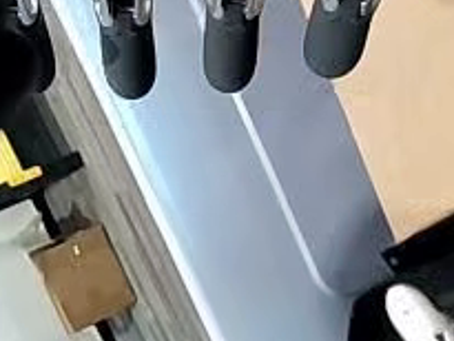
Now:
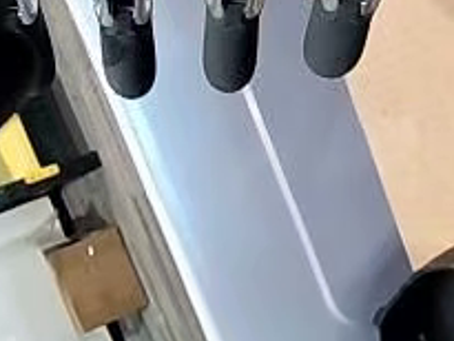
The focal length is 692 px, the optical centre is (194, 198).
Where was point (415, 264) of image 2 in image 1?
[398, 238]
